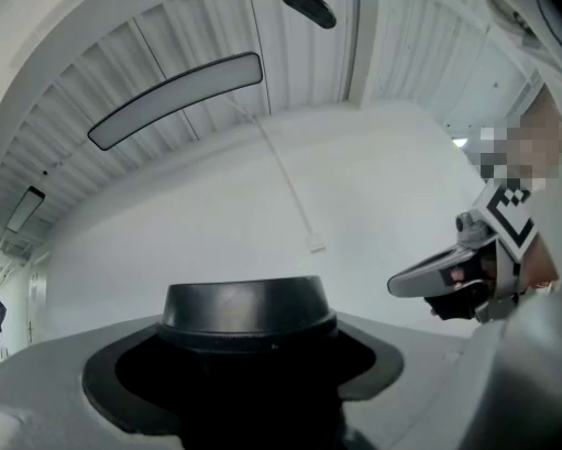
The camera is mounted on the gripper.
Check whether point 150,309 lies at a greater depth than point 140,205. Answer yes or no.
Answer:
no
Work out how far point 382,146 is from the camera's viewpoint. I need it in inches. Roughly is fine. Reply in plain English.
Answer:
Its depth is about 48 inches.
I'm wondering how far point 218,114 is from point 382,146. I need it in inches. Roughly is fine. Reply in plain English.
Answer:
It's about 54 inches.
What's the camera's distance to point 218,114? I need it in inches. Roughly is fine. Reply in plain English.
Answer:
I'd estimate 48 inches.
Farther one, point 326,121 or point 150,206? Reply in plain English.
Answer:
It would be point 326,121.
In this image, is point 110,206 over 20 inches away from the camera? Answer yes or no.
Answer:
yes
